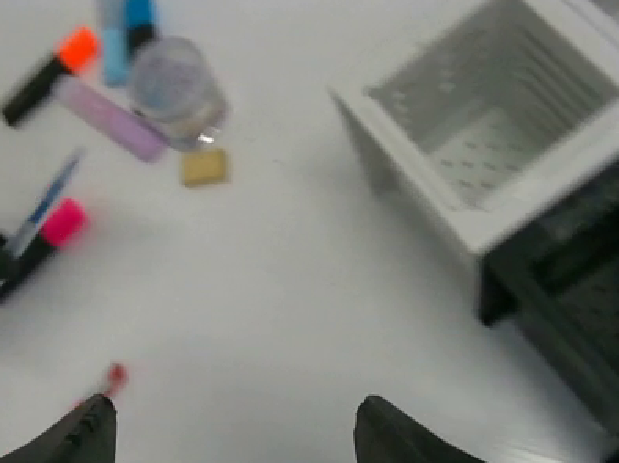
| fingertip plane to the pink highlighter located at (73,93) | 390 mm |
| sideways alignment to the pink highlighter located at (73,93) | 134 mm to the left |
